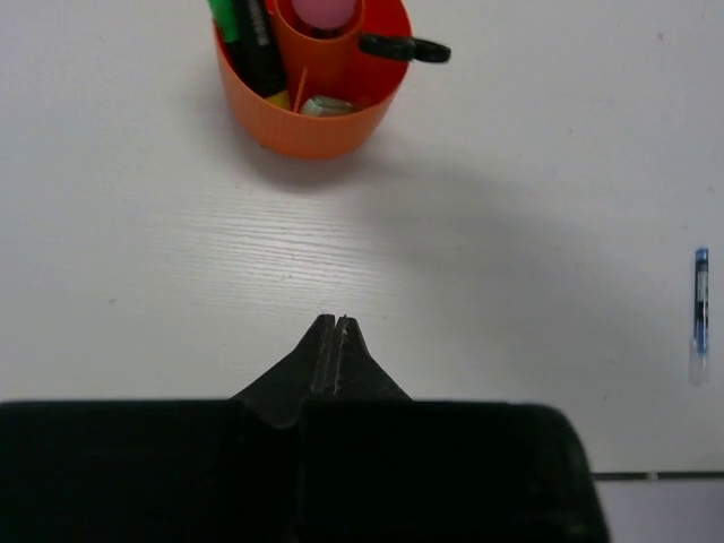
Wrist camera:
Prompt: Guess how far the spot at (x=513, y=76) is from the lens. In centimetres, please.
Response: Approx. 46.6 centimetres

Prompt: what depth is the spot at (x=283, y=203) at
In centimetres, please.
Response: Approx. 39.6 centimetres

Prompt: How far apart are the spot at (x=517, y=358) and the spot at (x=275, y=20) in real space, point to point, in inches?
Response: Approx. 13.5 inches

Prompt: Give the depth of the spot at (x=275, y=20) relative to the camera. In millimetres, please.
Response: Approx. 303 millimetres

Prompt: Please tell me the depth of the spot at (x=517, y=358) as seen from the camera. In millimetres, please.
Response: Approx. 411 millimetres

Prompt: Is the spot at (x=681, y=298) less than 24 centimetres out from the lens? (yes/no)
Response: No

